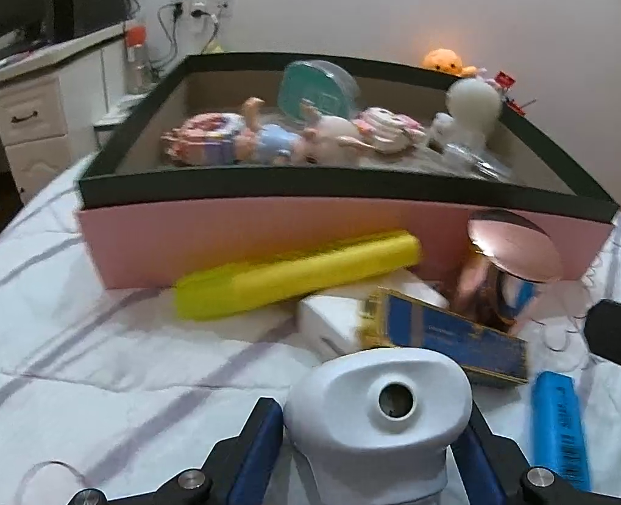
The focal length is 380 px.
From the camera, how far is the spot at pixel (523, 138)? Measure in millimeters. Estimated at 254 millimeters.
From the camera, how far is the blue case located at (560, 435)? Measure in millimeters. Estimated at 107 millimeters.
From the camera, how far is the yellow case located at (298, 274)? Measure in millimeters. Estimated at 144 millimeters.
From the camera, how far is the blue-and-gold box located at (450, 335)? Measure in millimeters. Estimated at 123 millimeters.
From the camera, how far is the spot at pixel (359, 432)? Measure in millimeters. Estimated at 78 millimeters.
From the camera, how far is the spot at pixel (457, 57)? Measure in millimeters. Estimated at 1069 millimeters.
